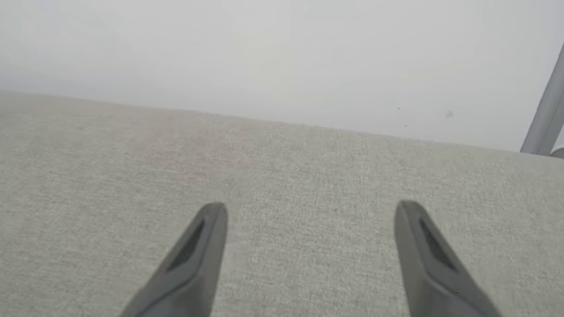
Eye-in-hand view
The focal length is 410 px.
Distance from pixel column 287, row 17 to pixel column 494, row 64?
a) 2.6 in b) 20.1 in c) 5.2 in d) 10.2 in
d) 10.2 in

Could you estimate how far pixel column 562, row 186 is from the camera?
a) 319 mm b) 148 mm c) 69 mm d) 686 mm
a) 319 mm

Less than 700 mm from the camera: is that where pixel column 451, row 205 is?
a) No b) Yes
b) Yes

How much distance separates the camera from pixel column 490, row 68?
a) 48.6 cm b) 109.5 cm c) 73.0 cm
a) 48.6 cm

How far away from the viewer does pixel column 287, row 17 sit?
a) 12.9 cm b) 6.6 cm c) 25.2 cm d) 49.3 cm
d) 49.3 cm

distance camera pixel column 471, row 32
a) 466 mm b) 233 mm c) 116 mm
a) 466 mm

